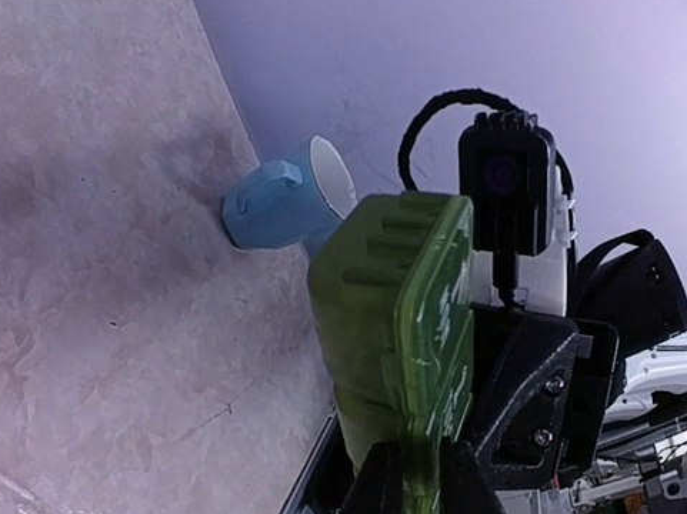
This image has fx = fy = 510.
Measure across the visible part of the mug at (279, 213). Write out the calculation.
Physical size ≈ 12.7 cm
Endpoints: (232, 239), (350, 175)
Apparent size = √((350 − 232)² + (239 − 175)²) = 134 px
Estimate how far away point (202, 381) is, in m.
0.341
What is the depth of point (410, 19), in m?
0.581
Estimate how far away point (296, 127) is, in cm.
63.5
